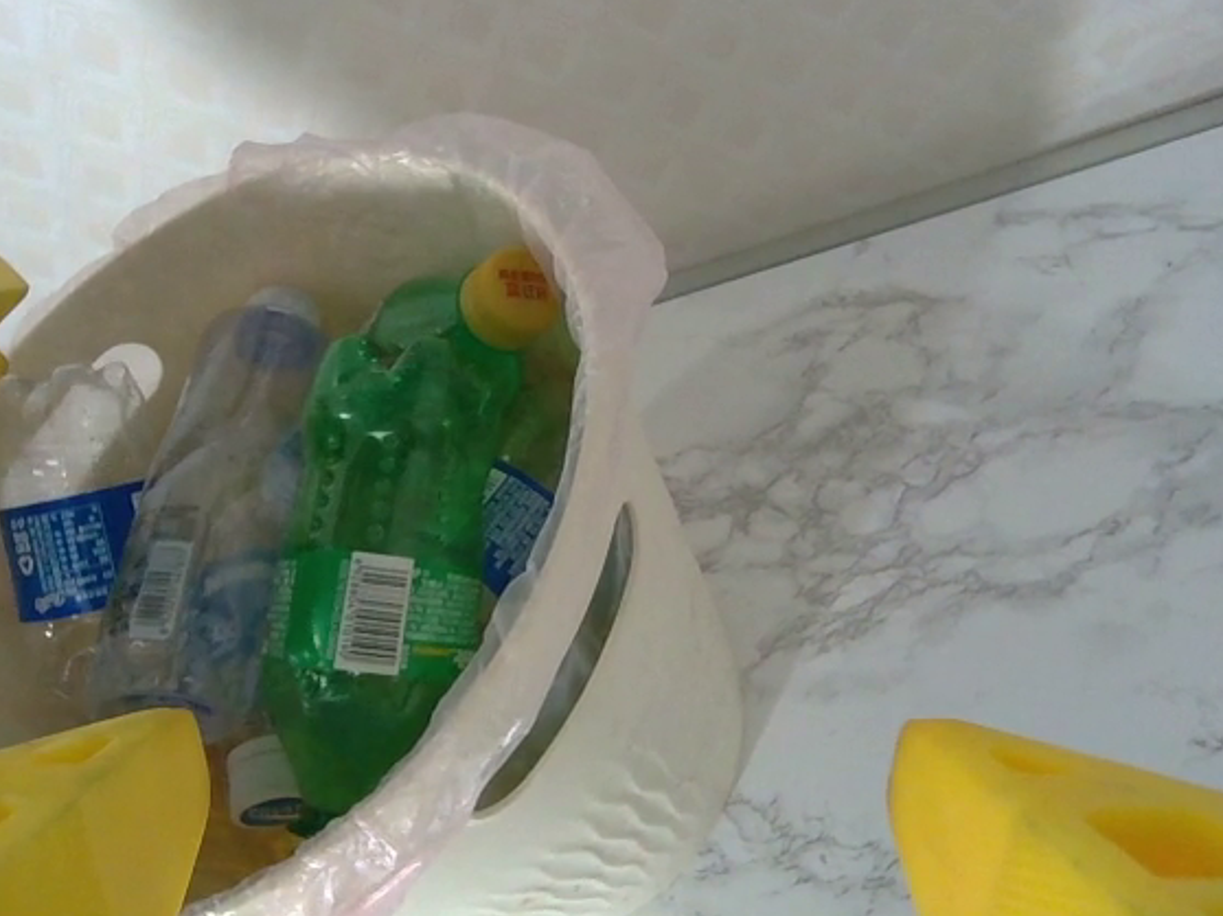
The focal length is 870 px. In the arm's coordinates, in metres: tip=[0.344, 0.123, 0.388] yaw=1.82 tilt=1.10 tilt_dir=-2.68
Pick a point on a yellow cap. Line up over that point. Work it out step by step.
Yellow cap: at (511, 299)
Spot straight below the gripper: below the picture
Gap right in the picture ≈ -0.051 m
Gap up in the picture ≈ 0.172 m
Picture right, in the arm's axes = (cos(yaw), sin(yaw)) = (cos(1.82), sin(1.82)) = (-0.247, 0.969)
Picture up, in the arm's axes = (-sin(yaw), cos(yaw)) = (-0.969, -0.247)
Move = gap right × picture right + gap up × picture up = -0.051 × (-0.247, 0.969) + 0.172 × (-0.969, -0.247) = (-0.154, -0.092) m
Target = tip + move = (0.344, 0.123) + (-0.154, -0.092) = (0.190, 0.031) m
Distance to move = √((-0.154)² + (-0.092)²) = 0.179 m
Already lined up (within 0.02 m)? 0.179 ≥ 0.02, so no
